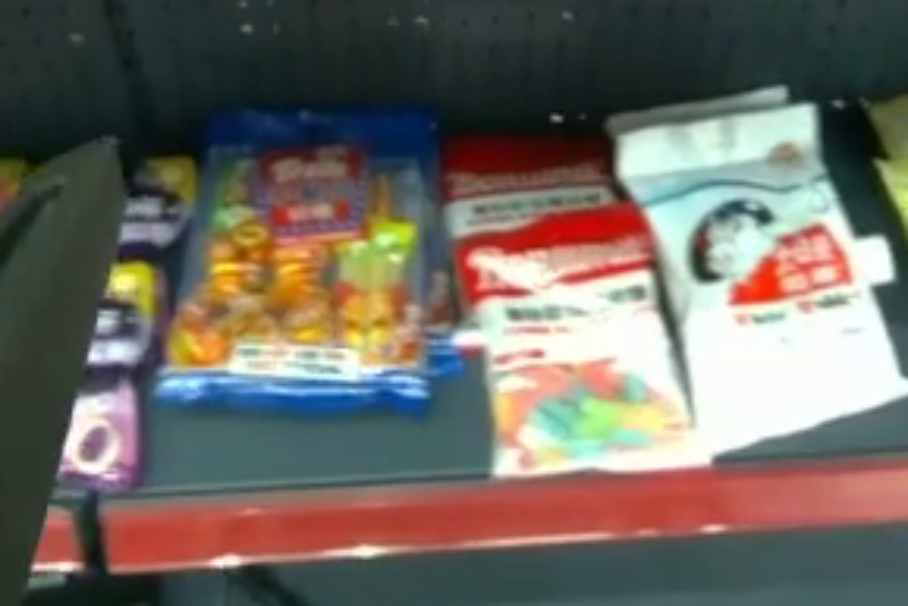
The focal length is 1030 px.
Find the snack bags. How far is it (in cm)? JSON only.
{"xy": [513, 324], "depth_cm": 62.1}
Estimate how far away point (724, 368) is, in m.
0.618
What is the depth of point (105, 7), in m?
0.678
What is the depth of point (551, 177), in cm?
72.1
